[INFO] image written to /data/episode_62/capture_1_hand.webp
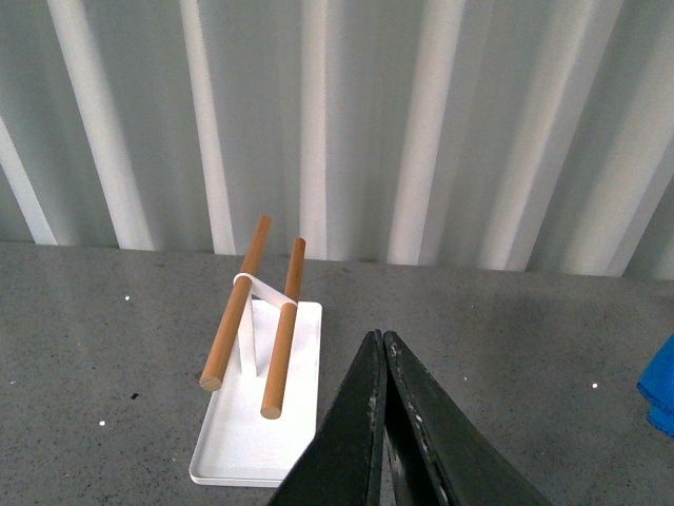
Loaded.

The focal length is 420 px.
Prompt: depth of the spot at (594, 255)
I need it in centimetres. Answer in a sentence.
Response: In camera coordinates, the spot at (594, 255) has a depth of 67.2 cm.

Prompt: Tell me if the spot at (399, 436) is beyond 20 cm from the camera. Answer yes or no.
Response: no

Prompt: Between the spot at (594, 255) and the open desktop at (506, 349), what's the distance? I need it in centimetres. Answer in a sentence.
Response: Taking depth into account, the spot at (594, 255) and the open desktop at (506, 349) are 27.8 cm apart.

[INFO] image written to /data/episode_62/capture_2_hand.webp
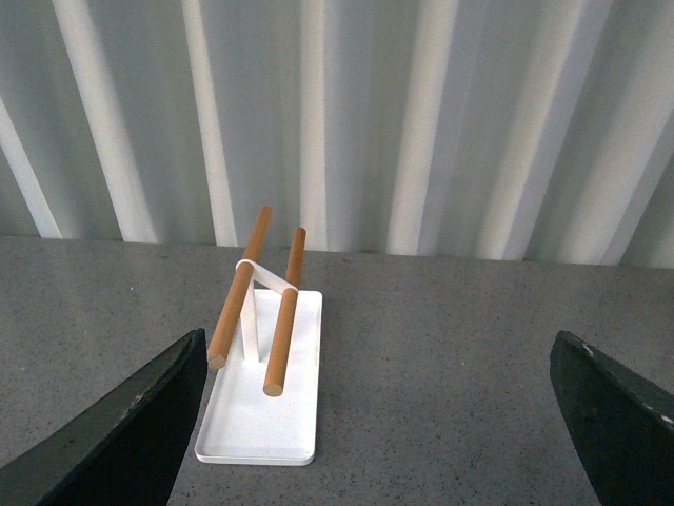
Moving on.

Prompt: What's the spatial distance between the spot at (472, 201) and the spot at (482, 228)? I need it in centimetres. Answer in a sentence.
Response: The distance from the spot at (472, 201) to the spot at (482, 228) is 5.3 cm.

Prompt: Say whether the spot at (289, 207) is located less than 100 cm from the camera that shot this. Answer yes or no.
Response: yes

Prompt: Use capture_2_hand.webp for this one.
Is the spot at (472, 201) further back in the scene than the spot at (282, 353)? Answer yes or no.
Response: yes

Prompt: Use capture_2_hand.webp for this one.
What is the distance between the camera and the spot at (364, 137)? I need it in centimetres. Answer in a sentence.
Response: The camera is separated from the spot at (364, 137) by 60.6 cm.

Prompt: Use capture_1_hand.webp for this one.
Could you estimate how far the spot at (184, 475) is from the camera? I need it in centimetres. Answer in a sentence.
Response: The distance from the camera to the spot at (184, 475) is 36.4 cm.

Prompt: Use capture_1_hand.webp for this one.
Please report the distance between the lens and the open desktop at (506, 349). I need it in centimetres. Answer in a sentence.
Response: Measured from the camera, the open desktop at (506, 349) is 52.4 cm away.

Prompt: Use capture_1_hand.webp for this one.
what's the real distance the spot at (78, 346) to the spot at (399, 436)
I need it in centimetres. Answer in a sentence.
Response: The segment joining the spot at (78, 346) and the spot at (399, 436) has a length of 52.4 cm.

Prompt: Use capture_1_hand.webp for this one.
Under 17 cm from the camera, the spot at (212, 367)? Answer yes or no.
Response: no

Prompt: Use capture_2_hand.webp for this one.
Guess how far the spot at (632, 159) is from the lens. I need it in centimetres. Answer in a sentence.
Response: The spot at (632, 159) sits 59.0 cm from the camera.

